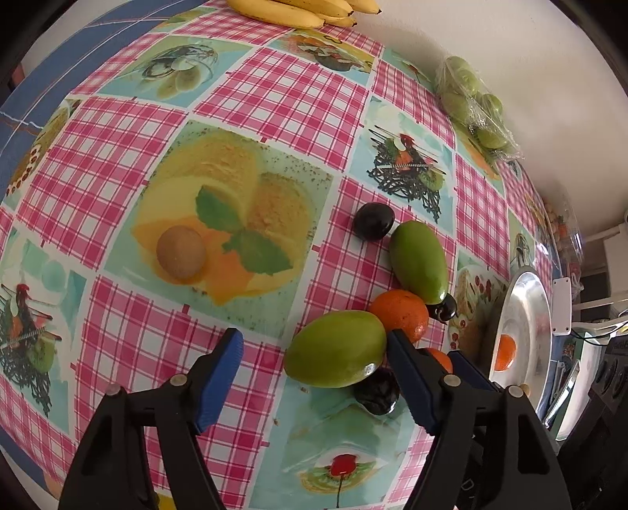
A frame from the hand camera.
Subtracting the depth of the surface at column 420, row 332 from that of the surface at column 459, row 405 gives -7.0 centimeters.
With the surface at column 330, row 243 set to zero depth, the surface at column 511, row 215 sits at 10.8 centimeters.
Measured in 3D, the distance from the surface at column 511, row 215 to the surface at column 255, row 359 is 37.2 centimeters.
